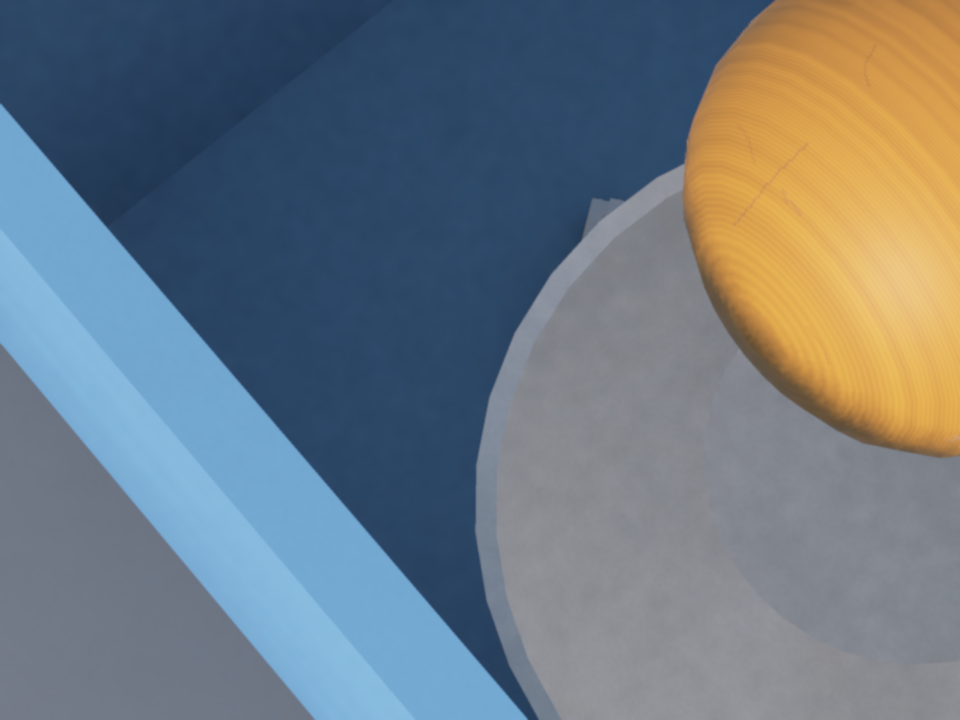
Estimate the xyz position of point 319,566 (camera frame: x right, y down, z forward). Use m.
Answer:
(-0.017, 0.021, 0.299)

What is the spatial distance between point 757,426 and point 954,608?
0.040 m

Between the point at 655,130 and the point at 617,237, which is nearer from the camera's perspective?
the point at 617,237

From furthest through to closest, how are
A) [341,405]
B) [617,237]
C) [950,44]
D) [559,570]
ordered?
1. [341,405]
2. [559,570]
3. [617,237]
4. [950,44]

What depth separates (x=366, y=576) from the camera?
0.978 ft

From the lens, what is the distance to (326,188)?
0.539m

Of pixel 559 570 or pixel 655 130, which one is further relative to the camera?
pixel 655 130

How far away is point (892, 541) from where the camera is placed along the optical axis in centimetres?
42.7

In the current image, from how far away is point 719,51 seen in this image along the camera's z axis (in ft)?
1.786

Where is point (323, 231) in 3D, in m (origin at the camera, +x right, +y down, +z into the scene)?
(-0.029, -0.024, 0.536)

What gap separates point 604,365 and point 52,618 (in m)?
0.149

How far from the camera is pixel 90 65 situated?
0.474 m

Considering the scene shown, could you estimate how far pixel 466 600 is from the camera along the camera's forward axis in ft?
1.697

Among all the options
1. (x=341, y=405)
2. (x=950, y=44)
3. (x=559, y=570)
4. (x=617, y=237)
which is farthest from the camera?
(x=341, y=405)

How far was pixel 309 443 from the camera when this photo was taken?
52.6 cm

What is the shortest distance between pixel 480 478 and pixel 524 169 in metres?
0.144

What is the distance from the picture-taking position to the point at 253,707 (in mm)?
516

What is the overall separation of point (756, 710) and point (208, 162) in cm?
17.0

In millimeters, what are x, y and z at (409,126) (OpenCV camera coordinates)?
(-13, -44, 542)

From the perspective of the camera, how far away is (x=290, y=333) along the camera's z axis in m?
0.531

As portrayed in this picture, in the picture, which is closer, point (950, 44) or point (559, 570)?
point (950, 44)

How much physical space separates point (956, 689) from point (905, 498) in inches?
1.17

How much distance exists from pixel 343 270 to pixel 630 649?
0.133 m
